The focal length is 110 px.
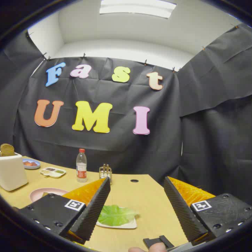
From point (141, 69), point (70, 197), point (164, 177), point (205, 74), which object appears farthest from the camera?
point (141, 69)

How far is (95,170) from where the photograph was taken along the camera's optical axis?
0.94 meters

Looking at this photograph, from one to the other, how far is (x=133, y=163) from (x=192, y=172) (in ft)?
1.80

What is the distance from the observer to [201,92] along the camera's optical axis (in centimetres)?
78.2

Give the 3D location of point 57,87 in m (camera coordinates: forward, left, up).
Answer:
(1.014, 0.789, 0.483)

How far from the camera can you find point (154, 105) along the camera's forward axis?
1.09m

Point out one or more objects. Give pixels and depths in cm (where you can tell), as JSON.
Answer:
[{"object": "toaster", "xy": [8, 170]}, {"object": "bottle", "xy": [82, 170], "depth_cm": 58.2}, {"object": "white tray", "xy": [125, 225]}, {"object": "leafy greens", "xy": [116, 214]}]

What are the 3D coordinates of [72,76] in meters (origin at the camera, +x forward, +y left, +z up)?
(1.059, 0.633, 0.642)

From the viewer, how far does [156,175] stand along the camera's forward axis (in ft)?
3.18

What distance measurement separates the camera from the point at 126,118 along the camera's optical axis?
107.4cm

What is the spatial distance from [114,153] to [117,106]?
0.52 metres

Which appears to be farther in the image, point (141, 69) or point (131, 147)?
point (141, 69)

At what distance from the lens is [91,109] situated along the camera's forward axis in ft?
3.45

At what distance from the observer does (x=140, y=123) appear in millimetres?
1069

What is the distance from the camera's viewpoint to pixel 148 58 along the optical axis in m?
1.30

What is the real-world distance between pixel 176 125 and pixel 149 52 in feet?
4.47

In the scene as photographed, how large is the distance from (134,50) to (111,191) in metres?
1.93

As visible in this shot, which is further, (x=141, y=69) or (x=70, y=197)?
(x=141, y=69)
